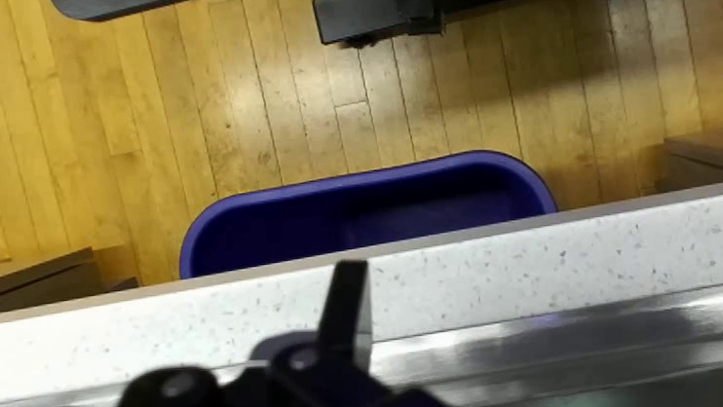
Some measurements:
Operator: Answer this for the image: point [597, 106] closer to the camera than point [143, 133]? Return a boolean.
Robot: True
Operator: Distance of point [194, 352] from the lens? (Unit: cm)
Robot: Approximately 35.4 centimetres
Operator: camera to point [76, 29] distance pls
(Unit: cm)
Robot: Approximately 130.0 centimetres
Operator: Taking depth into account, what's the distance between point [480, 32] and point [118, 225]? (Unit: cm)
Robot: Approximately 72.4 centimetres
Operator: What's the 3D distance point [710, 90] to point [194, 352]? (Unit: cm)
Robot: Approximately 99.0 centimetres
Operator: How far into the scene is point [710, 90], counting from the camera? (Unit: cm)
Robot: Approximately 107.8 centimetres
